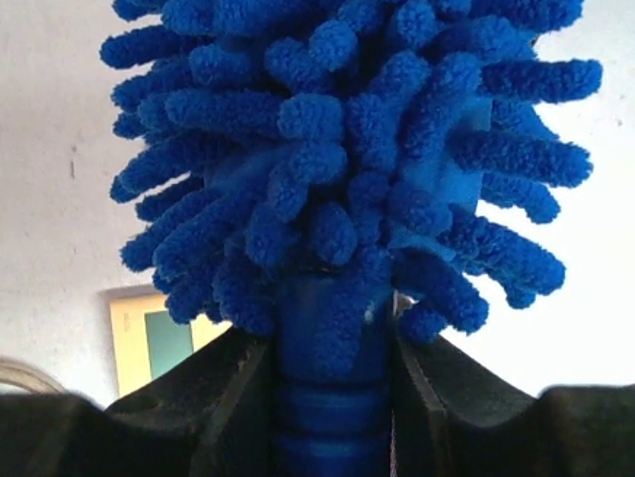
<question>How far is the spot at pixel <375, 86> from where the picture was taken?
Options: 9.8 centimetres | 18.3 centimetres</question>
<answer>9.8 centimetres</answer>
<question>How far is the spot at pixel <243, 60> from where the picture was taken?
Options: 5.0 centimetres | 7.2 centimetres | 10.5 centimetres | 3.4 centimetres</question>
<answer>10.5 centimetres</answer>
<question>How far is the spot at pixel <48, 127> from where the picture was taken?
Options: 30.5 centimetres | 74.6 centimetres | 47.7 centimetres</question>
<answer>30.5 centimetres</answer>
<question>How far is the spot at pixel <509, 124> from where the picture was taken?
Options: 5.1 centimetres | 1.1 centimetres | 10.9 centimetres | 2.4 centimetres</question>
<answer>10.9 centimetres</answer>
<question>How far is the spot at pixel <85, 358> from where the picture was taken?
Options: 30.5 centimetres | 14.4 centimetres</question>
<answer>30.5 centimetres</answer>
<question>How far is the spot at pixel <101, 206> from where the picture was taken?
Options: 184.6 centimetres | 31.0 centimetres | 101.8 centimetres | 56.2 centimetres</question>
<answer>31.0 centimetres</answer>
